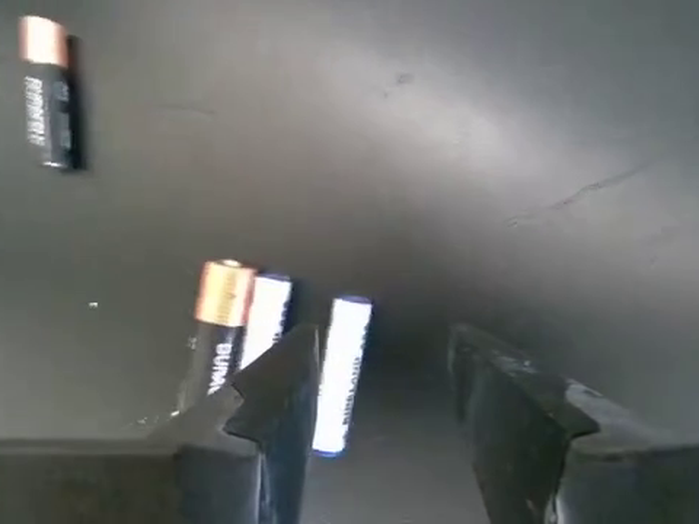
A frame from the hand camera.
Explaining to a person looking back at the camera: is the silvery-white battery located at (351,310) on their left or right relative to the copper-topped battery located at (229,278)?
left
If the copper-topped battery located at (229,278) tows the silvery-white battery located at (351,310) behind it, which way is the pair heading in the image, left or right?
left
